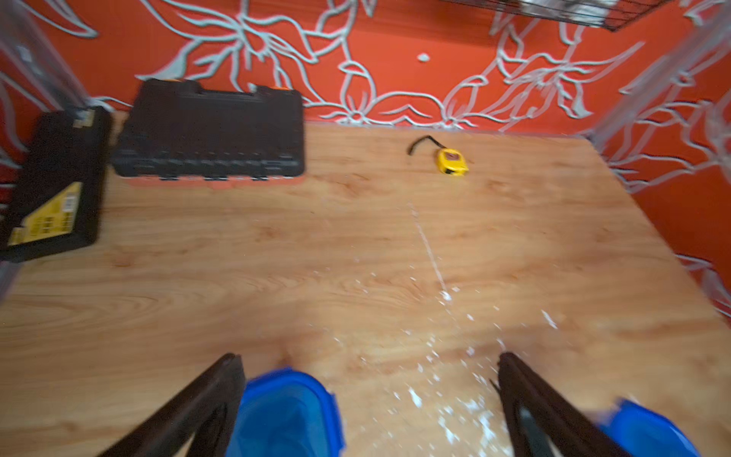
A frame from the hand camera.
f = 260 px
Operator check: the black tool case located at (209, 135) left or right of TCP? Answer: left
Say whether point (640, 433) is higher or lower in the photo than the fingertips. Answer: lower
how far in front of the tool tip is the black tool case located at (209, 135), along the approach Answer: 35.8 centimeters
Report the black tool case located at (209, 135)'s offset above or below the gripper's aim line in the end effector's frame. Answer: up: 1.9 centimeters
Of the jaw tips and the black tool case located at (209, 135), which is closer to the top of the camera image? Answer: the black tool case located at (209, 135)
